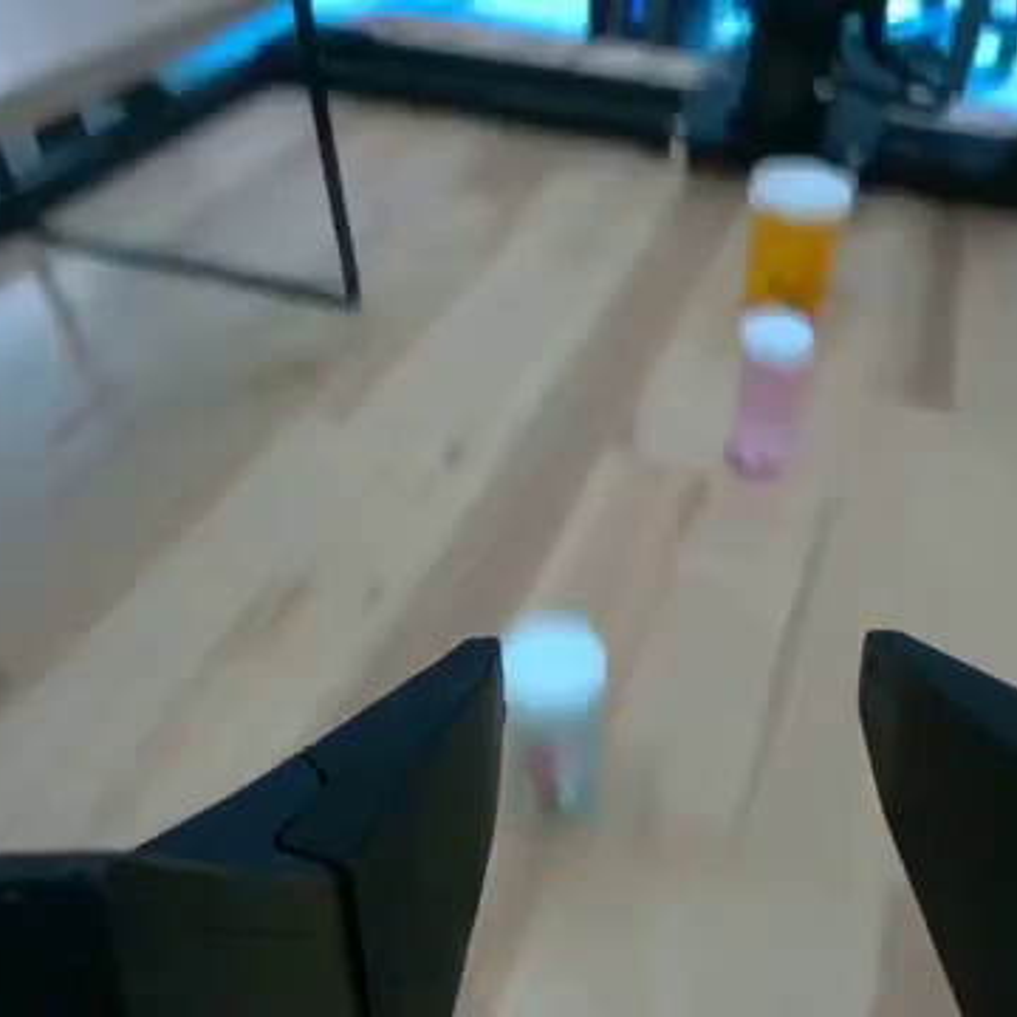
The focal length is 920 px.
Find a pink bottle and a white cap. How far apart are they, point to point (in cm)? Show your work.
Pink bottle: pixel (772, 329), depth ≈ 33.5 cm
White cap: pixel (552, 651), depth ≈ 22.8 cm
Difference across the image ≈ 12.7 cm
Depth difference = 33.5 - 22.8 = 10.7 cm
Total distance = √(difference across the image² + depth difference²) = √(12.7² + 10.7²) = 16.6 cm
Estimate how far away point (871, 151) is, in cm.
55.6
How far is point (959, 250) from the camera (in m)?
0.514
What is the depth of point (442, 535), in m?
0.339
